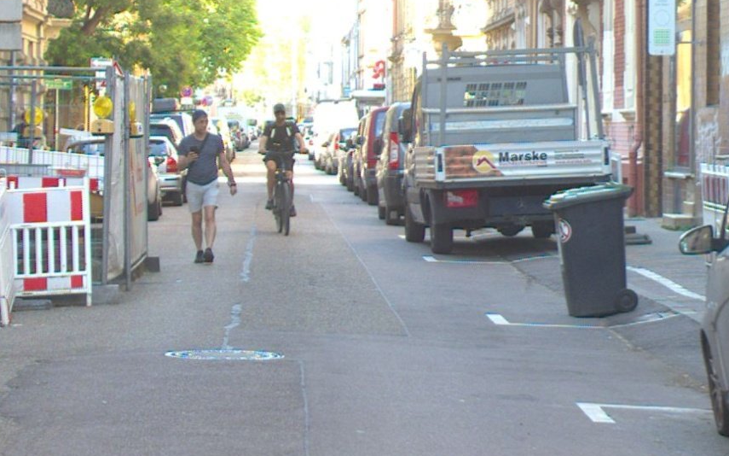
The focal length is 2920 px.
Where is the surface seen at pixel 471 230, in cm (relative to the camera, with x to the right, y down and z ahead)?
(129, 2, 3522)

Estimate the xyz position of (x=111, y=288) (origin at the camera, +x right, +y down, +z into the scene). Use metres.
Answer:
(-2.14, 0.50, 24.78)

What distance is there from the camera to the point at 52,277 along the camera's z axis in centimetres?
2467

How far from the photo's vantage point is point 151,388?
1632 centimetres

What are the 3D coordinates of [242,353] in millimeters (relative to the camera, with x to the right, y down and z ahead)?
(-780, 790, 18716)

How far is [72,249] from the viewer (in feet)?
81.6

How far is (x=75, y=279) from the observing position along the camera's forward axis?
81.1ft

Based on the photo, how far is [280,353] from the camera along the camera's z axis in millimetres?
18798

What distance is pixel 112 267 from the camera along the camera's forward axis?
24.5 meters

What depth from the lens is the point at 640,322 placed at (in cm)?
2319

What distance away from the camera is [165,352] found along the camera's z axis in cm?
1882

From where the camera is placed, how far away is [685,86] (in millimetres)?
44961
